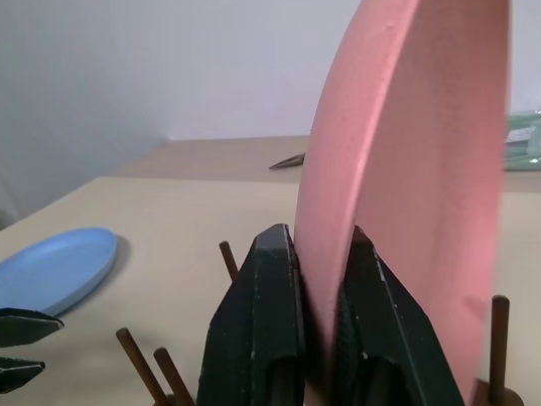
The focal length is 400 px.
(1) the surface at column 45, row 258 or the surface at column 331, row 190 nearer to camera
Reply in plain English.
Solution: Should be the surface at column 331, row 190.
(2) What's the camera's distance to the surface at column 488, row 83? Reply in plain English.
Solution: 17.6 cm from the camera.
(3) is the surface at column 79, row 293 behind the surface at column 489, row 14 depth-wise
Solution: Yes.
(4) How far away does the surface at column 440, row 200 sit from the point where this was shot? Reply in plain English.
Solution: That's 18.5 cm.
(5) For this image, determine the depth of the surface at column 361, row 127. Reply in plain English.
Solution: The camera is 6.4 cm from the surface at column 361, row 127.
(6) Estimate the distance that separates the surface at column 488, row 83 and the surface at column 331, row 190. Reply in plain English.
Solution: My estimate is 14.8 cm.
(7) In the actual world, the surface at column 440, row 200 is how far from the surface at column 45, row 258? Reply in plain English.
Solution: approx 55.3 cm
